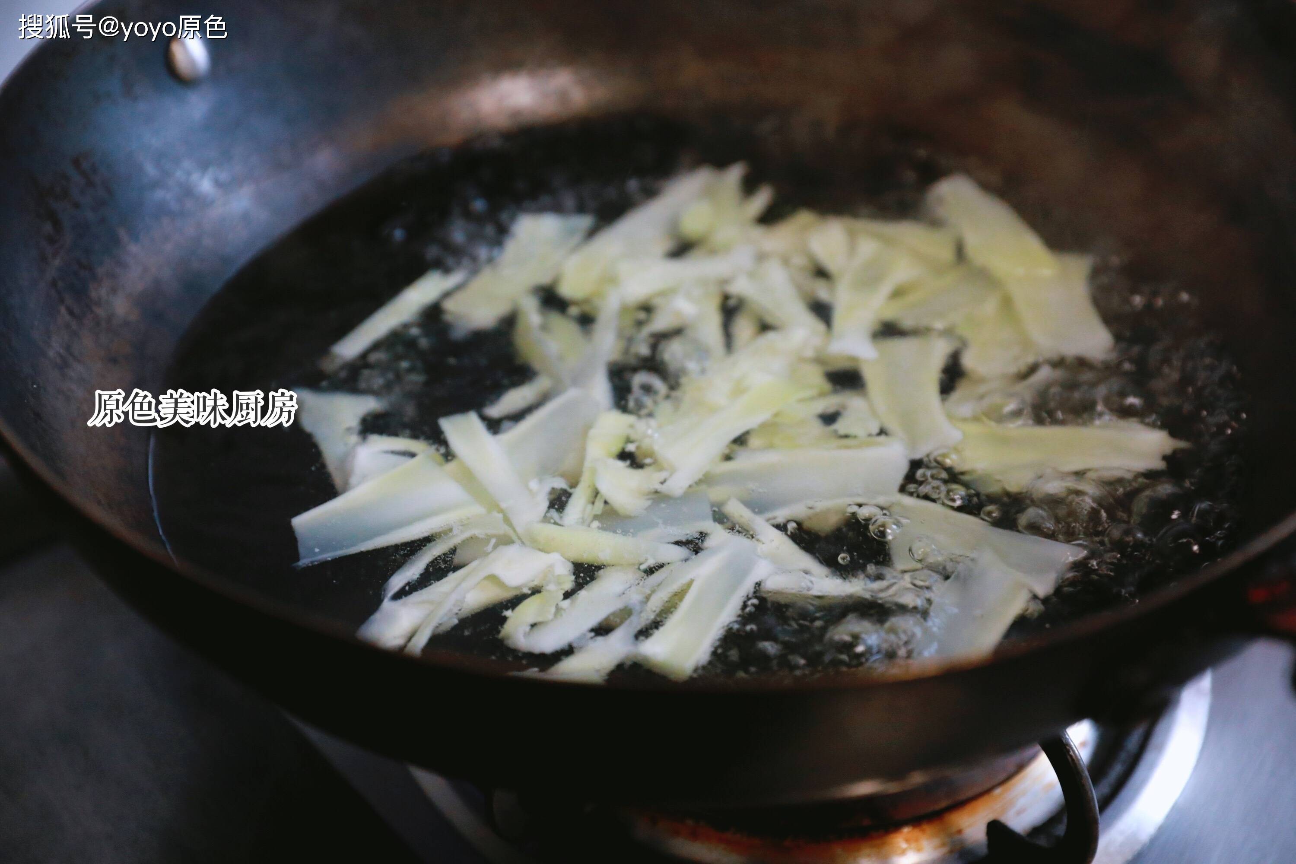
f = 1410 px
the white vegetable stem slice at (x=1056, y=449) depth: 0.33 m
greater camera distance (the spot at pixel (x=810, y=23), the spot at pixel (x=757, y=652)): the spot at pixel (x=810, y=23)
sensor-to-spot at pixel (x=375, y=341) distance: 0.37 m
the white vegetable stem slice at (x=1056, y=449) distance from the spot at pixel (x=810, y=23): 0.17 m
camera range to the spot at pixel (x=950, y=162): 0.42 m
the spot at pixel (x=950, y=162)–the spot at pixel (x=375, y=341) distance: 0.18 m
